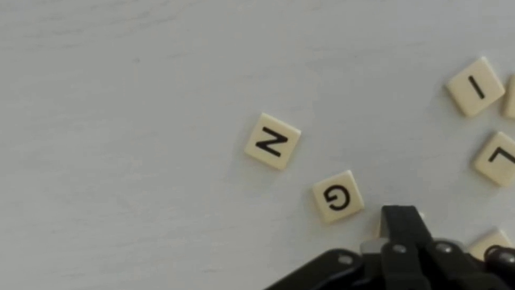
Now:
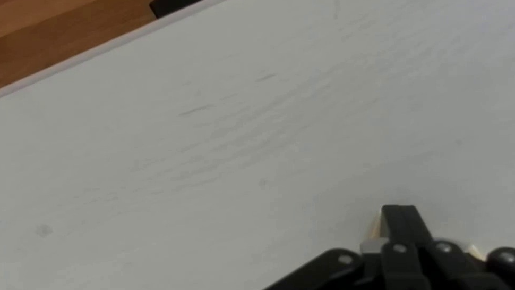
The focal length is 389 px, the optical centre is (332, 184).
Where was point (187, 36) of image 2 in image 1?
out of view
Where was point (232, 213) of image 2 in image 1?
[96, 93]
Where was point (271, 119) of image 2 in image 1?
out of view
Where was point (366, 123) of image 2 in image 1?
[259, 16]
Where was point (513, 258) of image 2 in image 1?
on the gripper
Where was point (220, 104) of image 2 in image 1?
out of view
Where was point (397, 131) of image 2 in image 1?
[292, 31]
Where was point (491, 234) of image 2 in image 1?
[374, 161]
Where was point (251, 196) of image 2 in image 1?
[121, 78]
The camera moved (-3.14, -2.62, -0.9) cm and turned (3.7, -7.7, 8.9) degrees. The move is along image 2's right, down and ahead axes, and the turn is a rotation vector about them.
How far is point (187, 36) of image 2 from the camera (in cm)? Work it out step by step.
Same point in image 1: out of view, so can't triangulate
Estimated depth: about 17.1 cm
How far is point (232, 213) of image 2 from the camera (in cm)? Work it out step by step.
Same point in image 1: (96, 93)
Lens distortion: small
Corrected for the turn = (96, 93) rotated by (-3.7, 7.7, -8.9) degrees = (156, 155)
Disparity in x = 156 - 232 = -76 px
Pixels from centre = 156 - 332 = -176 px
Depth = (focal length * move right - pixels from centre * move ahead) / disparity = (389 * (-3.14) - (-176) * (-0.9)) / (-76) = (-1221.46 - 158.4) / (-76) = -1379.86 / (-76) = 18.2 cm
